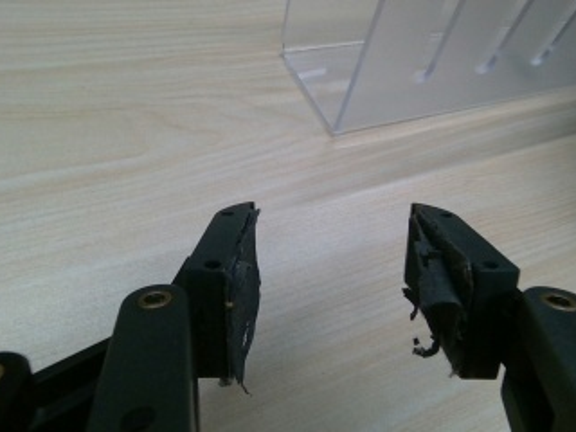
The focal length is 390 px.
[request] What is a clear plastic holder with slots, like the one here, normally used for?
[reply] It is normally used for holding or organizing items.
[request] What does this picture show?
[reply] A black two-fingered gripper with worn, peeling pads is over a pale wood-grain surface, with a clear plastic slotted holder near the top right.
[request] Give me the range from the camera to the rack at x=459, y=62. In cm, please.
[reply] approximately 17.8 cm
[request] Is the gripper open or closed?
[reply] The gripper is open.
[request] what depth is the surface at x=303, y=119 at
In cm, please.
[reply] approximately 19.5 cm
